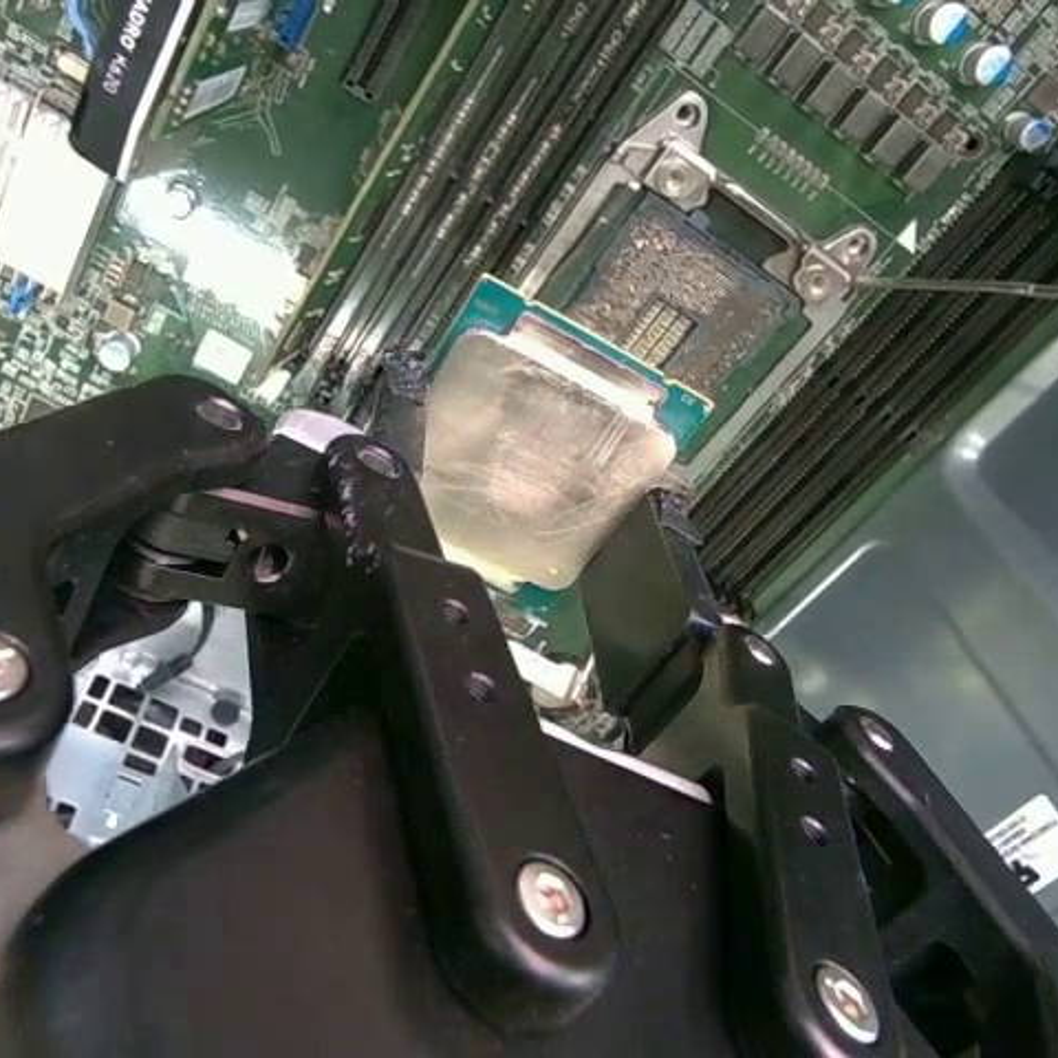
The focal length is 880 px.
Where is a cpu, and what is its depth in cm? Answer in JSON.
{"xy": [541, 466], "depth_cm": 14.7}
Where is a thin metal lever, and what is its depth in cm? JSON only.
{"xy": [997, 285], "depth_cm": 22.3}
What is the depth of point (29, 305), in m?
0.230
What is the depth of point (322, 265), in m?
0.190
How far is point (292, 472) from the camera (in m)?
0.113
